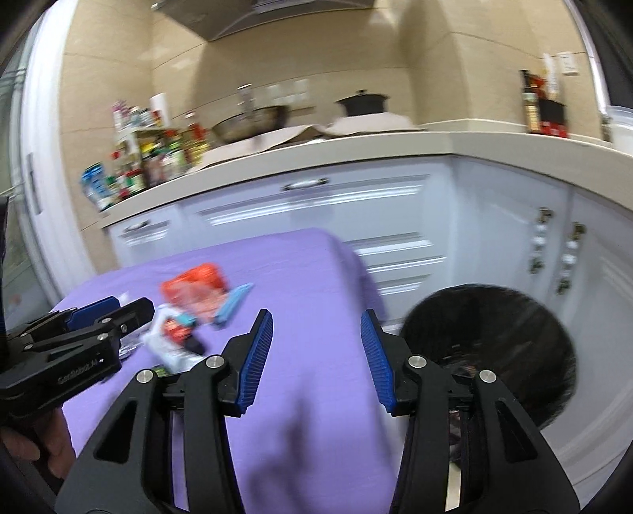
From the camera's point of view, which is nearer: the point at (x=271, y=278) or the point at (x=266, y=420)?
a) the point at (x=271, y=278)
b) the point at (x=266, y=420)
b
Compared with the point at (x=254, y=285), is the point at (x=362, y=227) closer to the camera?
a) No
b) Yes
a
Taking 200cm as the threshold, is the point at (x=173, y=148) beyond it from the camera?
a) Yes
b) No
b
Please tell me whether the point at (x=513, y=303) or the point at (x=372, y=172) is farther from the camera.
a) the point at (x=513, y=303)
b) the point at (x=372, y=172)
b
